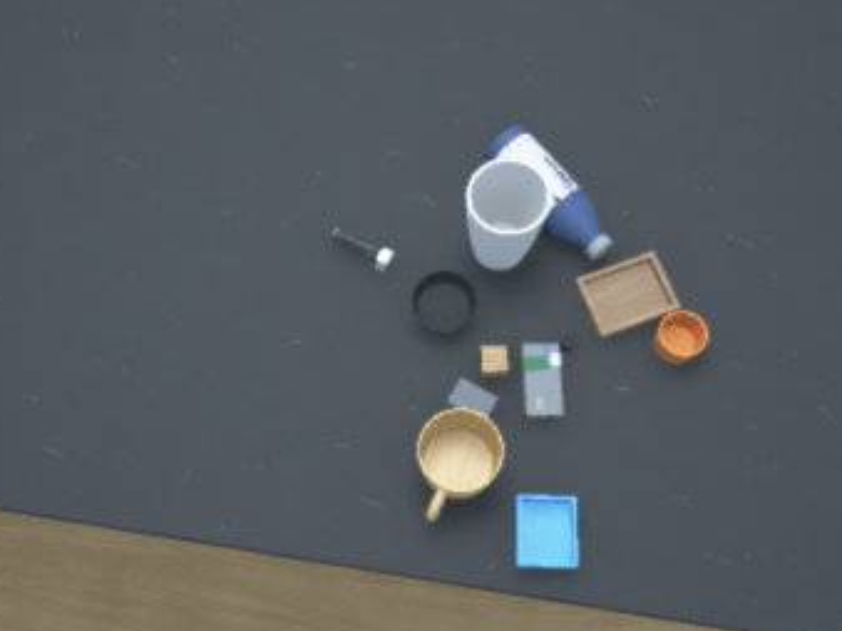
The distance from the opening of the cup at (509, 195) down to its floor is 0.13 m.
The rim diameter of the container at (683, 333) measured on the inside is 0.05 m.
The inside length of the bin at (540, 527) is 0.07 m.
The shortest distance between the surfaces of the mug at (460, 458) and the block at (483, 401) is 0.01 m.
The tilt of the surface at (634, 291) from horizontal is 0°.
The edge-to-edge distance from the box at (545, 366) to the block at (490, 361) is 0.02 m.
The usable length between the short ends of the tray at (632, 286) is 0.09 m.
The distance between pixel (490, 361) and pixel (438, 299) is 0.10 m.
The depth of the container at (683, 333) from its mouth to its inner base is 0.04 m.
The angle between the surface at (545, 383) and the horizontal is 0°.
